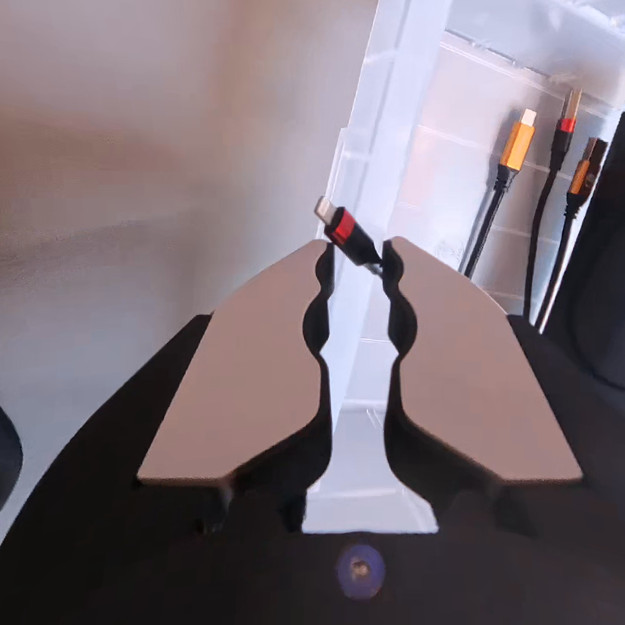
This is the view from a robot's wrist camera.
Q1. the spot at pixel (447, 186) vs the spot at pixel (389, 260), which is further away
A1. the spot at pixel (447, 186)

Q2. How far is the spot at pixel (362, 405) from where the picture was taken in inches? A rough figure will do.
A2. approximately 9 inches

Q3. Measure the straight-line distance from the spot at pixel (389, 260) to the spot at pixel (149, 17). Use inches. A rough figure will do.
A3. approximately 5 inches

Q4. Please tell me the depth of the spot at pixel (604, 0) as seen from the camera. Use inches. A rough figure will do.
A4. approximately 4 inches

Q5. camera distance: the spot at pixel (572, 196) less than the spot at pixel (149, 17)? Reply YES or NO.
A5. NO

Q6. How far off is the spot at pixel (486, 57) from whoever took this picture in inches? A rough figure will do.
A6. approximately 7 inches

